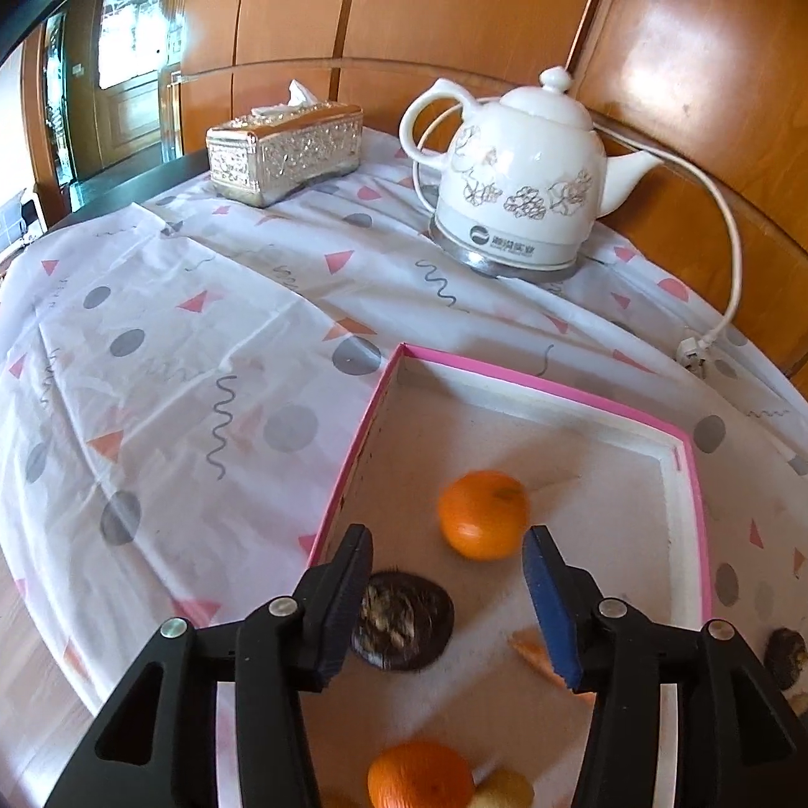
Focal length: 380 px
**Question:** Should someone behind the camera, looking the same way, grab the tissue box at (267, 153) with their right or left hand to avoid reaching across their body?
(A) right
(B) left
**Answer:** (B) left

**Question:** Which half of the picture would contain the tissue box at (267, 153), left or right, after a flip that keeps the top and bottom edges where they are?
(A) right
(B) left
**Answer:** (A) right

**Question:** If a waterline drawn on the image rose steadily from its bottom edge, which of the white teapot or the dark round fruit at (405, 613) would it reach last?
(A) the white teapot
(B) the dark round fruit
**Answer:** (A) the white teapot

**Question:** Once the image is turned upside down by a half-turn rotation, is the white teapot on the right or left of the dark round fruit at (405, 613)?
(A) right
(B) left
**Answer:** (B) left

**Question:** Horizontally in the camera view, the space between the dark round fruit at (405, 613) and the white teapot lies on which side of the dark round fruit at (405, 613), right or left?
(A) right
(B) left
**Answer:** (A) right

